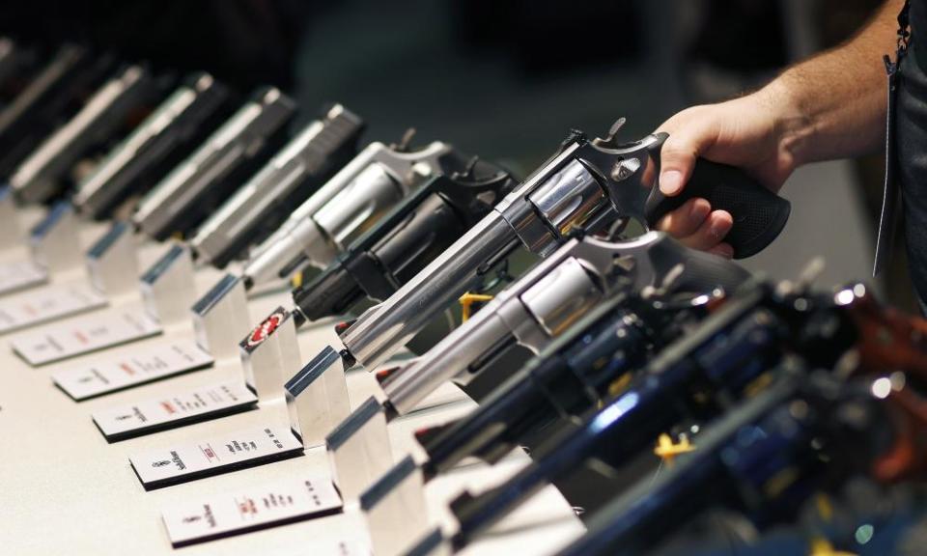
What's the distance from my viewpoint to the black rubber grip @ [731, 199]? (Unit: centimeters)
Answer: 128.2 cm
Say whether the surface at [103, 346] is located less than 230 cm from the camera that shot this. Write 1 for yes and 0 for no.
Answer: 1
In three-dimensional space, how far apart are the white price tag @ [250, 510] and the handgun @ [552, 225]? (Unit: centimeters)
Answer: 24.7 cm
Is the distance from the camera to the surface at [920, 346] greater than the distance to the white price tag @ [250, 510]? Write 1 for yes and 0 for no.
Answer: 0
